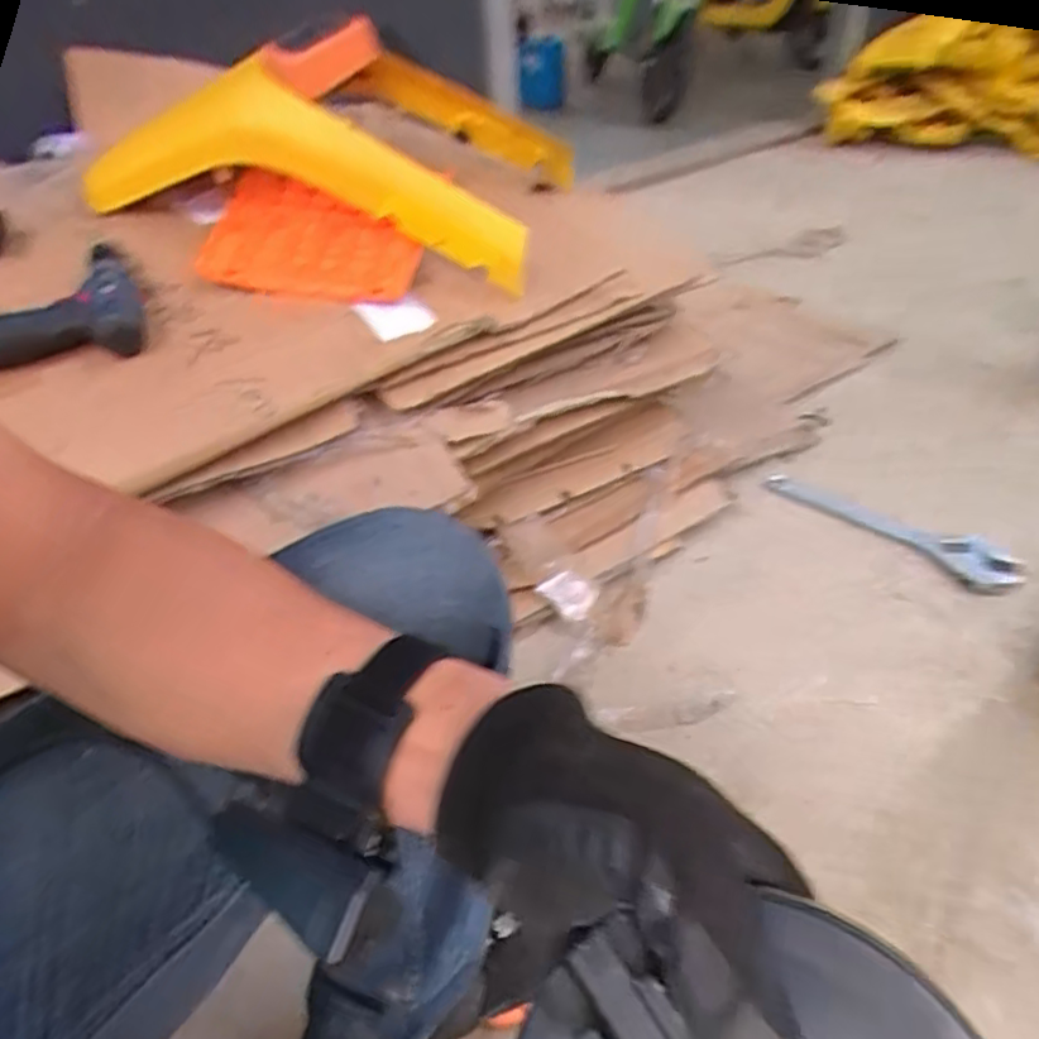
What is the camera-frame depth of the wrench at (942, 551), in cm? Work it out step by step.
Edge pixels: (773, 475), (1006, 591)
Actual size across the view: about 36.6 cm
Size in pixels = sqrt((1006 - 773)^2 + (591 - 475)^2) = 260 px
Focal length: about 770 px
Depth = focal length * actual size / size in pixels = 770 * 36.6 / 260 = 108.4 cm
